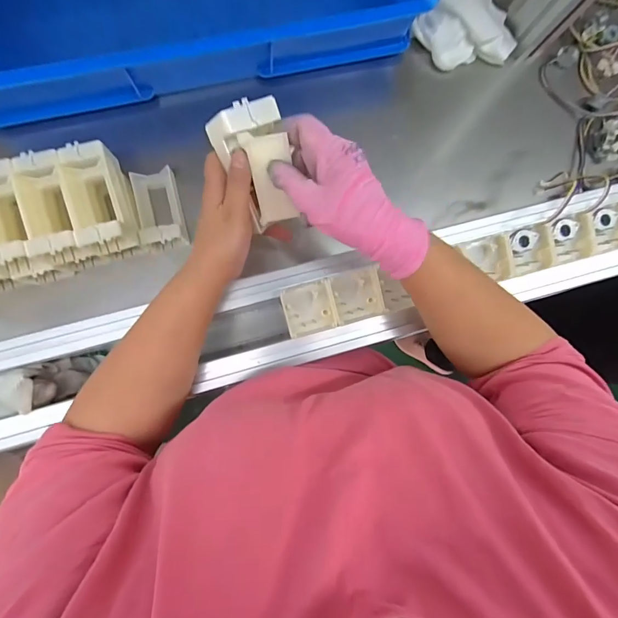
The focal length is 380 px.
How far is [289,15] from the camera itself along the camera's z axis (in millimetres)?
609

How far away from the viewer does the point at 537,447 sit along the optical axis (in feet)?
0.751

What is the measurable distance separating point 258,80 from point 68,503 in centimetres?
56.0

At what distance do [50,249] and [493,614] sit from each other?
459mm

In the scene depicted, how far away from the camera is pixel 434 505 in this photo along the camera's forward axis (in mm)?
201

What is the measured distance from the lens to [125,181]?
0.475m

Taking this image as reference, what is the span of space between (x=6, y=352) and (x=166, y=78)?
38.6 centimetres

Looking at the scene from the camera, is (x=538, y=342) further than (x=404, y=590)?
Yes

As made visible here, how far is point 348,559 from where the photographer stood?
188 millimetres

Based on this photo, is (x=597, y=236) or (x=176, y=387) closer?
(x=176, y=387)

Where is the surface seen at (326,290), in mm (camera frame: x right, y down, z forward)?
(18, -19, 388)

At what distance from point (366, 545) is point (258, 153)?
11.31 inches

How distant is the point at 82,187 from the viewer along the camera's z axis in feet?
1.464

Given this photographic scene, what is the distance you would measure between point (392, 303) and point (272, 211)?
159 mm

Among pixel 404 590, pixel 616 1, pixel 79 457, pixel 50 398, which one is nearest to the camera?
pixel 404 590

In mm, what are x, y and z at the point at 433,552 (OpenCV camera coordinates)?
(60, 119, 184)

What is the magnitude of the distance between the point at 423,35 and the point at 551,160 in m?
0.288

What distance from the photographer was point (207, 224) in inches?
12.30

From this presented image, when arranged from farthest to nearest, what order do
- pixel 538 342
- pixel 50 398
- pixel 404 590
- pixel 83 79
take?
pixel 83 79 → pixel 50 398 → pixel 538 342 → pixel 404 590

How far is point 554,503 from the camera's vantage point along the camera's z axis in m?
0.190

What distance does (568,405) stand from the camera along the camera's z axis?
24.2 centimetres

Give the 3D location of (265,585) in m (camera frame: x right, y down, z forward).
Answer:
(-0.020, 0.129, 0.176)

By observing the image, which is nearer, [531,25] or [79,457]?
[79,457]
